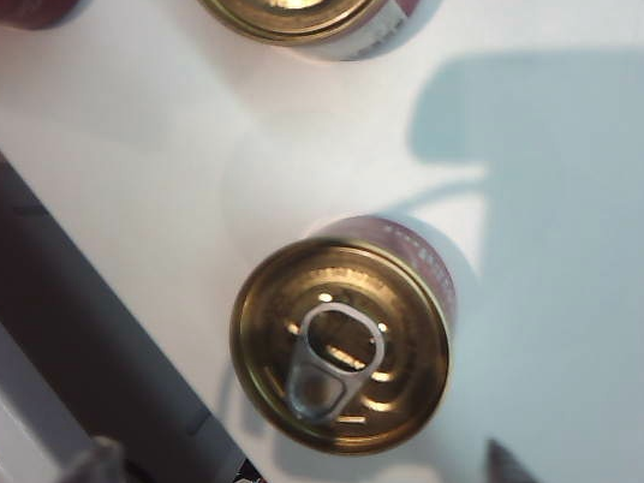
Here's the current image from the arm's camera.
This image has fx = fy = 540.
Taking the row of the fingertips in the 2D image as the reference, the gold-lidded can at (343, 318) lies above it.
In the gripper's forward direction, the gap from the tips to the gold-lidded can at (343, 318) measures 3.4 cm.
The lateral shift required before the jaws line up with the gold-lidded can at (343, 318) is 0.5 cm right.
